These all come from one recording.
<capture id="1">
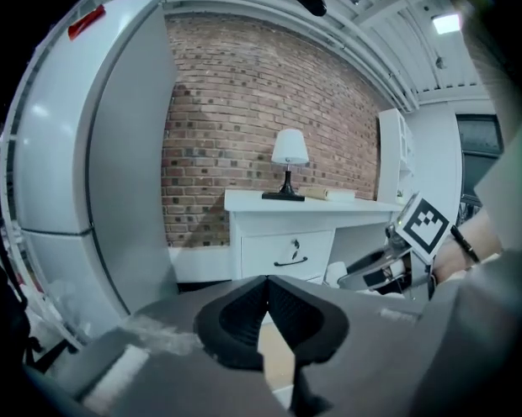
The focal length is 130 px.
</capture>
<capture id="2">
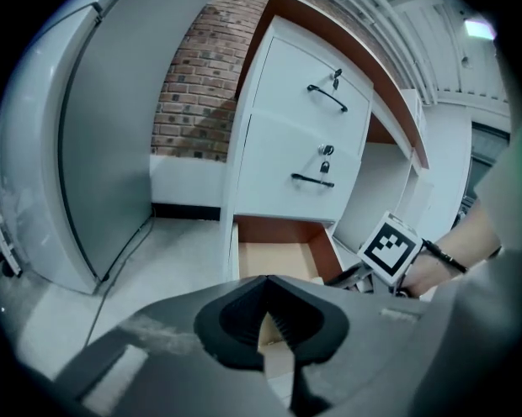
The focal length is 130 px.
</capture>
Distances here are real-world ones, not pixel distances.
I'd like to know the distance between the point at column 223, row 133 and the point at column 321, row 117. 55.3 cm.
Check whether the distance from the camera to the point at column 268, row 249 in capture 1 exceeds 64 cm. No.
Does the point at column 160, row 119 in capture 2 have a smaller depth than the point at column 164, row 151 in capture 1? Yes.
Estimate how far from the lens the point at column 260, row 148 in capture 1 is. 77.3 cm.
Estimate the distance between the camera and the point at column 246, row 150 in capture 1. 74.9 cm.
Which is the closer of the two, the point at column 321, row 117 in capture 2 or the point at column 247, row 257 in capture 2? The point at column 321, row 117 in capture 2.
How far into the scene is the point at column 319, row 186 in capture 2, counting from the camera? 26.8 cm.
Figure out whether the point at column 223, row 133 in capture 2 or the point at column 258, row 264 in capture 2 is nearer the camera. The point at column 258, row 264 in capture 2.
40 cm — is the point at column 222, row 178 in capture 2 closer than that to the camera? No.
